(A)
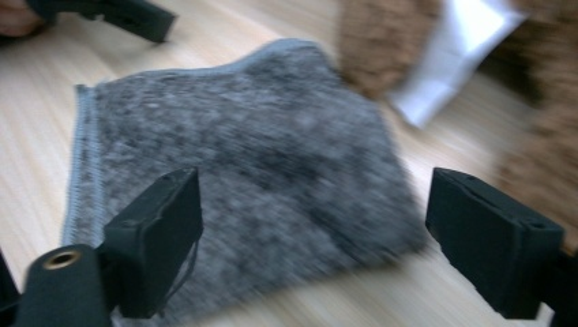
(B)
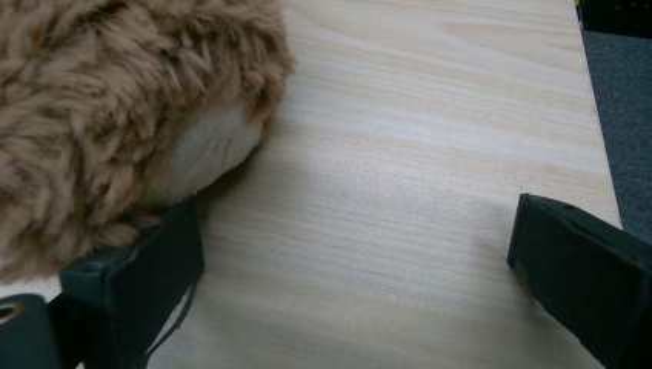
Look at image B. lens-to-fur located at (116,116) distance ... 59 mm
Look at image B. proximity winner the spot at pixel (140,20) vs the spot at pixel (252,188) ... the spot at pixel (140,20)
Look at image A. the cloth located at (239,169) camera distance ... 142 mm
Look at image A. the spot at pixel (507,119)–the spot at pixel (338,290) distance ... 125 mm
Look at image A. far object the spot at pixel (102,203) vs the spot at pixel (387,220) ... the spot at pixel (102,203)
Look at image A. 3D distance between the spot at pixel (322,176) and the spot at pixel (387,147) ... 32 mm
